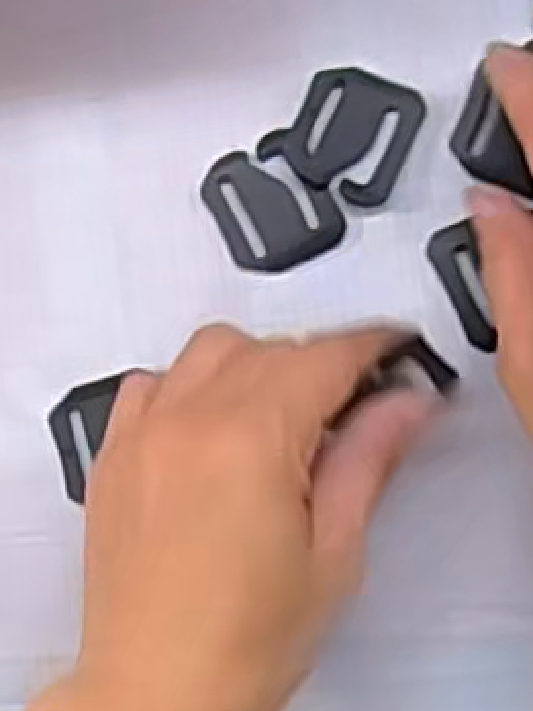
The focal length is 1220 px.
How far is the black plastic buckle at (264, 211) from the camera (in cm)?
37.0
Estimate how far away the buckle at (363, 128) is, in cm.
36.7
